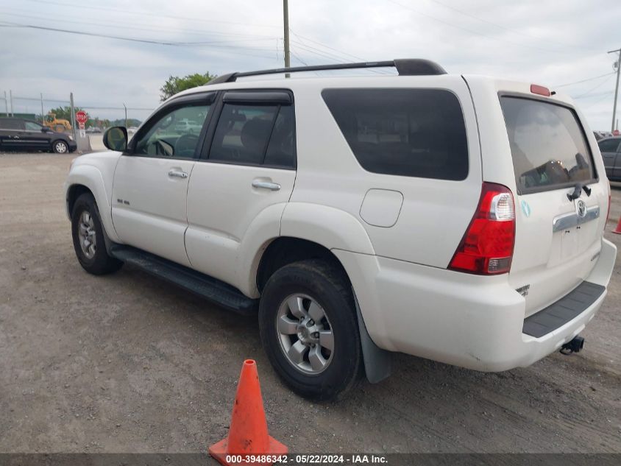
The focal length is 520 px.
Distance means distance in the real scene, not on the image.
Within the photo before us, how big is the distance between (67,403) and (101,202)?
7.70 ft

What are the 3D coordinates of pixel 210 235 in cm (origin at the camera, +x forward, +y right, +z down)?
(386, -74, 2)

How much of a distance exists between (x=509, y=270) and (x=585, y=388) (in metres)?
1.63

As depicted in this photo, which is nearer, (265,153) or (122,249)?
(265,153)

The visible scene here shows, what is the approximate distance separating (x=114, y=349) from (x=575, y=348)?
3.21 m

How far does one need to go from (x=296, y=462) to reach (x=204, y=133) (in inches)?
98.4

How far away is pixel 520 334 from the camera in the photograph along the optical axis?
257 cm

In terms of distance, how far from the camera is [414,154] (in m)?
2.79

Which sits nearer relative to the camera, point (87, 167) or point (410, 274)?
point (410, 274)

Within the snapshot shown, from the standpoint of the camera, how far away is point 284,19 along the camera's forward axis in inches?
1028

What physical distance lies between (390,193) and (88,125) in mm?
51625

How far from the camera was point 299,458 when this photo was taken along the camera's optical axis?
9.16 feet

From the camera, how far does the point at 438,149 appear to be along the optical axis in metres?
2.71

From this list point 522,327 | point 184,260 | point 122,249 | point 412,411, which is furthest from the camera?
point 122,249

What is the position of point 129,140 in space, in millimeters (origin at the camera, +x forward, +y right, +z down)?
(4835, -1677, -857)

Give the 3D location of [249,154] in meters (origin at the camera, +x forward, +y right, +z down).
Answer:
(3.68, -0.43, -0.55)

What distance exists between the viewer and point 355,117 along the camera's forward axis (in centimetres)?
306

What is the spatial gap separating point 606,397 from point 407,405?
1.35 metres

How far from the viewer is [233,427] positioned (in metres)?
2.69

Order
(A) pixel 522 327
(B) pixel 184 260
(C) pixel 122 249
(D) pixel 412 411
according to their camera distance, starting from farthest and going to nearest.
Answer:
(C) pixel 122 249, (B) pixel 184 260, (D) pixel 412 411, (A) pixel 522 327

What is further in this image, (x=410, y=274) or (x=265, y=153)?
(x=265, y=153)

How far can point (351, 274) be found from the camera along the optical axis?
2.92 metres

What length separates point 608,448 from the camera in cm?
293
